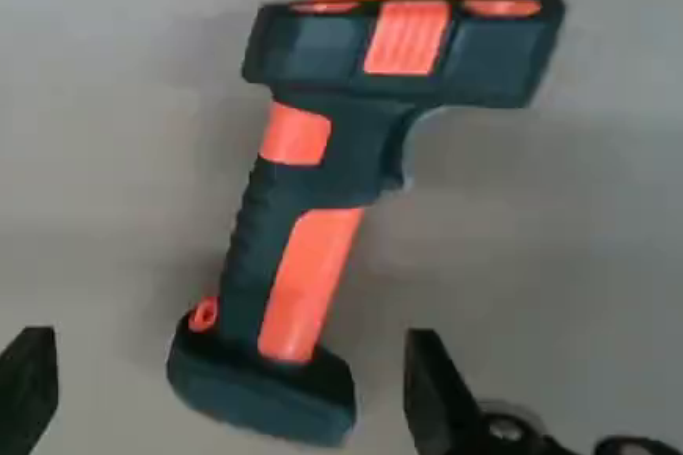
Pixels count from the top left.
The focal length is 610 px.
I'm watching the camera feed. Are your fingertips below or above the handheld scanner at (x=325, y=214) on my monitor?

below

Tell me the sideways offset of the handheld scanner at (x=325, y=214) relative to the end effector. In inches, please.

1.1 inches right

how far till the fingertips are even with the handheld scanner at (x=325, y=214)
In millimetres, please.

62 millimetres

